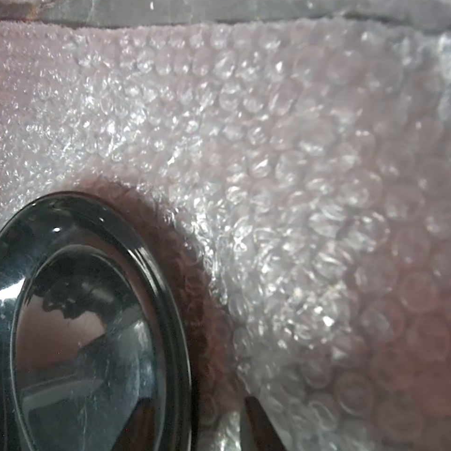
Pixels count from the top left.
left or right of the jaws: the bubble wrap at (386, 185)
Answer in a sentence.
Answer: The lateral correction needed for the bubble wrap at (386, 185) is to the right.
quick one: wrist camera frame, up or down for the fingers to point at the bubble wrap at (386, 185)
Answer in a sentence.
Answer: As shown by the wrist cam, the gripper reaches the bubble wrap at (386, 185) in aim by moving up.
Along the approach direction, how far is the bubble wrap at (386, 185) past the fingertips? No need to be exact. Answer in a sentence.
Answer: Along where the gripper points, the separation between its tips and the bubble wrap at (386, 185) is 0.03 m.
